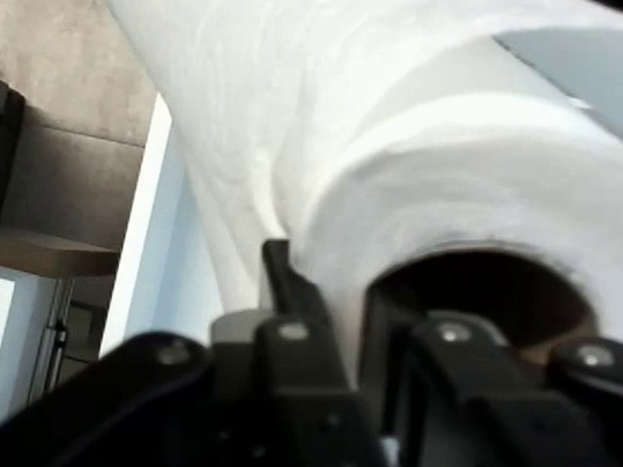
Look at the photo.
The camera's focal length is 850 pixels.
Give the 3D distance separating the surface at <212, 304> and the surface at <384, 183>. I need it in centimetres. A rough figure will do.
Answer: 46cm.
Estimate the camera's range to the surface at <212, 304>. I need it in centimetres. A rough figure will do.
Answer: 60cm.
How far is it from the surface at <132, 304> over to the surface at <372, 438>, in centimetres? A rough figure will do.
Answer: 45cm.
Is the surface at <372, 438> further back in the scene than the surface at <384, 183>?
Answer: No.
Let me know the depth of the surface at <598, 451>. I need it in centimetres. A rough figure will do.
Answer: 10cm.
